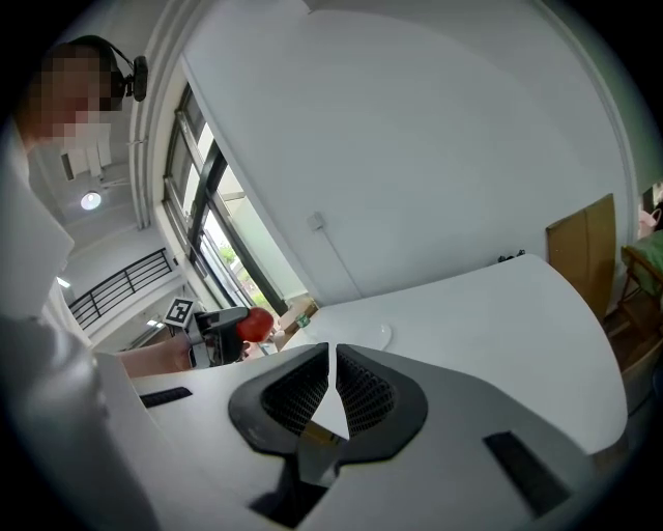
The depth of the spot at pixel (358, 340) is 0.54 m.
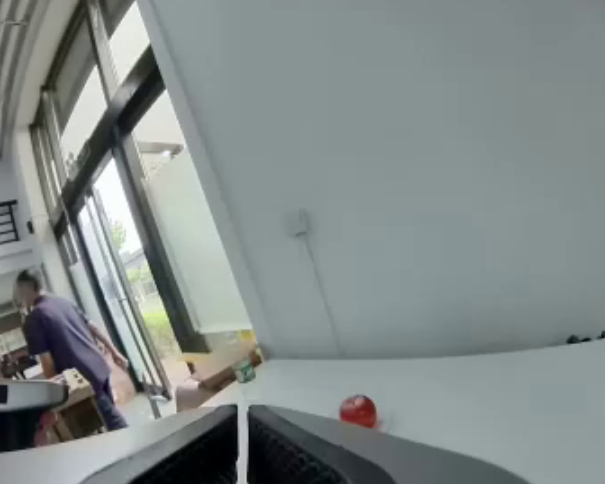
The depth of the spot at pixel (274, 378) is 0.86 m.
